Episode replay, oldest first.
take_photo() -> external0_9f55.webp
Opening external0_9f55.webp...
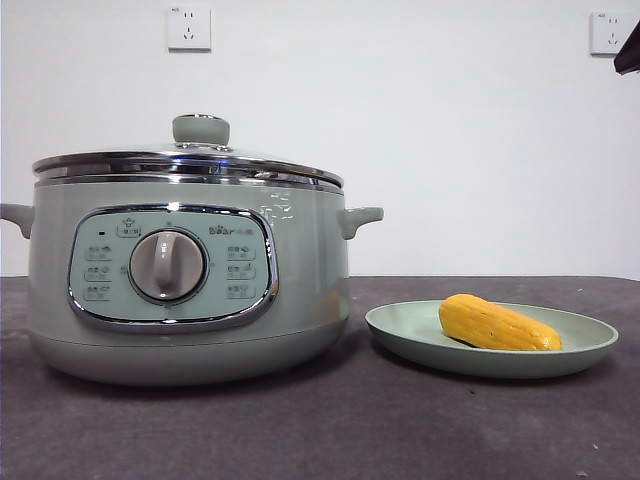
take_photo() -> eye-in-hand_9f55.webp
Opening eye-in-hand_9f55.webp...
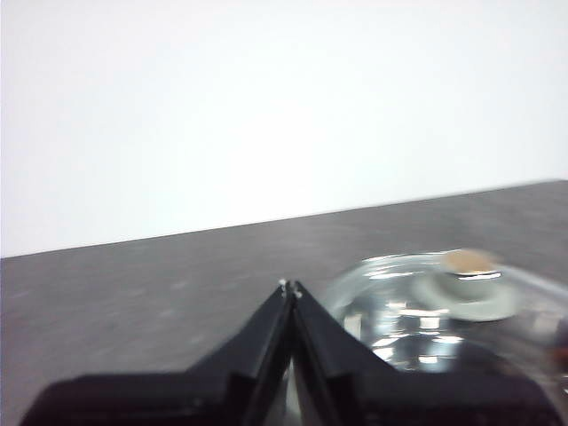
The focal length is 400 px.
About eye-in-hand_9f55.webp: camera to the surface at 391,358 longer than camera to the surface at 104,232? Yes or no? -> no
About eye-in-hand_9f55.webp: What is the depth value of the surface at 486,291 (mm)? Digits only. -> 294
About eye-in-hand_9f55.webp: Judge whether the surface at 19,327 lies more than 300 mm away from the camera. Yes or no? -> yes
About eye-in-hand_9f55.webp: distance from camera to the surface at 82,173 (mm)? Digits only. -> 733
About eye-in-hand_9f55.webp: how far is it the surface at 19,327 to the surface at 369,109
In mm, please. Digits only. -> 708
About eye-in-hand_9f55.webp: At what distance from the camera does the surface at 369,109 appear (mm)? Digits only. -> 832
